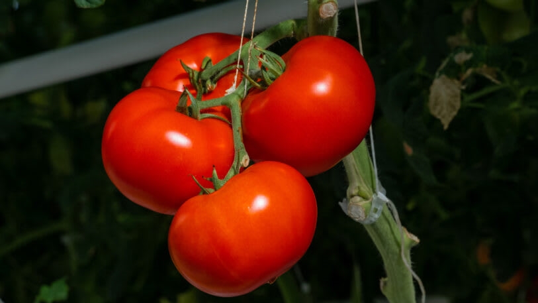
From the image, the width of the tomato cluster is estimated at 132 mm.
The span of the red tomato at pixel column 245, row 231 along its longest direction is 78 mm.
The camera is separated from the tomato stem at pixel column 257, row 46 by 513 mm.
